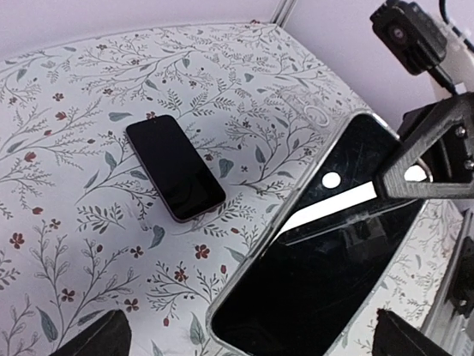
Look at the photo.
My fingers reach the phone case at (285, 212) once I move 0.017 m right, 0.013 m up and 0.060 m forward.
